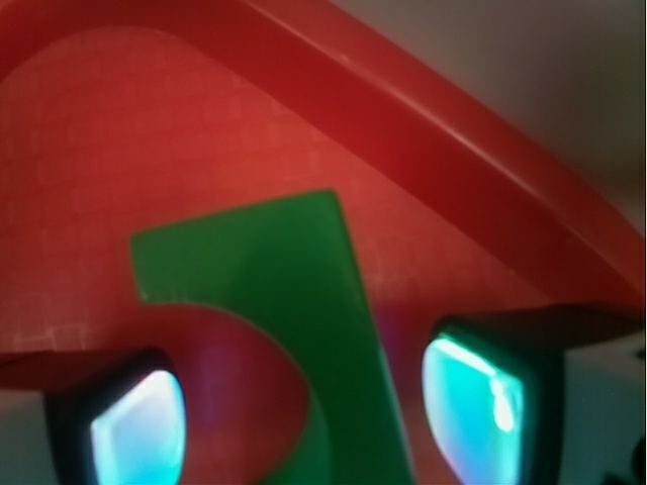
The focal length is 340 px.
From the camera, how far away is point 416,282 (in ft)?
0.296

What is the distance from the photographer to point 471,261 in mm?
92

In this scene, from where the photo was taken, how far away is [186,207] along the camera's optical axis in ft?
0.296

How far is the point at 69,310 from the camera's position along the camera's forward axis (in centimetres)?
8.7

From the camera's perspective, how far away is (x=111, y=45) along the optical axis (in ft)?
0.304

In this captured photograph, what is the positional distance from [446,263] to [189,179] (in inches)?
2.93

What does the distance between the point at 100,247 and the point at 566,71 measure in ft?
0.478

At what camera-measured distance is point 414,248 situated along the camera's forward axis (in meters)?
0.091

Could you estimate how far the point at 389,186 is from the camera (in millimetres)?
92

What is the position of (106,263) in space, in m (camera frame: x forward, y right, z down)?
(0.088, -0.054, 0.004)

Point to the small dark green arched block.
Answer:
(278, 304)

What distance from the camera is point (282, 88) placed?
90mm

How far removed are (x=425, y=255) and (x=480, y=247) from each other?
0.017 meters

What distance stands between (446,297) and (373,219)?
29mm

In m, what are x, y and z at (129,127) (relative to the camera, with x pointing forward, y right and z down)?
(0.091, -0.050, -0.034)
